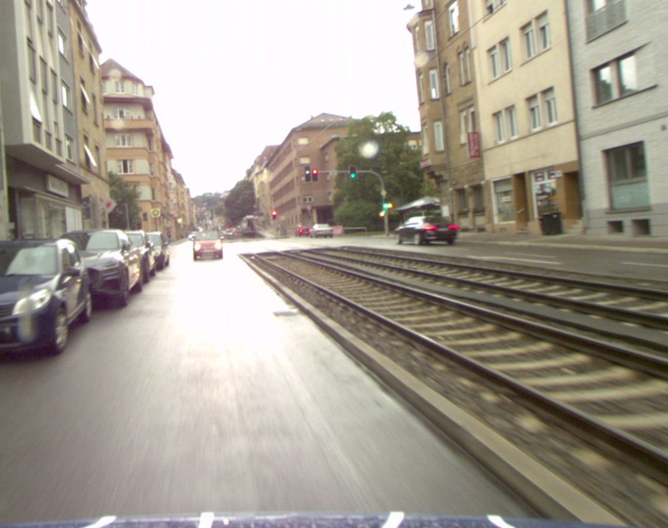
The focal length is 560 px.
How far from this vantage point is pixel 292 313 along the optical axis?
11.0 metres

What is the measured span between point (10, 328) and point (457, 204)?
35.3 meters

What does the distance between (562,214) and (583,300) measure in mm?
17929

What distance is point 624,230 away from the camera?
25.6m

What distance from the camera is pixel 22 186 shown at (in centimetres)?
1900

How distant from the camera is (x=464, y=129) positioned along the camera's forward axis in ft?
122

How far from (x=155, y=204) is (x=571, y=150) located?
170 ft

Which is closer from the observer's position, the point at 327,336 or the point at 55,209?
the point at 327,336

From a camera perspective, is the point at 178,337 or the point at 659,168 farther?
the point at 659,168

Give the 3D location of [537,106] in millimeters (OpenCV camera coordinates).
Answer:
(9329, -7705, 29833)

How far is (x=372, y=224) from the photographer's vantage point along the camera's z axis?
7130cm

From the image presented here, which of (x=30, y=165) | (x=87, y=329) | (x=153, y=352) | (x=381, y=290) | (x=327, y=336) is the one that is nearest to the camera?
(x=153, y=352)

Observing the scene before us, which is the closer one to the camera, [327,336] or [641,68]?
[327,336]

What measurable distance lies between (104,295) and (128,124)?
5724 cm

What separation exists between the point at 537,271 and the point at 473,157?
69.0 feet

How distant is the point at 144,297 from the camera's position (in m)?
13.7

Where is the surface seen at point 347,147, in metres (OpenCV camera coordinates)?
(0.97, -15.49, 75.87)

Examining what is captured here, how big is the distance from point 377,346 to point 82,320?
488 cm

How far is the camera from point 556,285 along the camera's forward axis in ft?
41.5

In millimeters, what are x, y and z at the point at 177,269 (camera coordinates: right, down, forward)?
(-6776, 258, 22969)

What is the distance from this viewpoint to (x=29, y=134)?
1664 centimetres

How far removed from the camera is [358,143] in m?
73.8

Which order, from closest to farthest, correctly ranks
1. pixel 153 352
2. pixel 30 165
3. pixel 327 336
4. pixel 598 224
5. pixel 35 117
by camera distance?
pixel 153 352, pixel 327 336, pixel 35 117, pixel 30 165, pixel 598 224
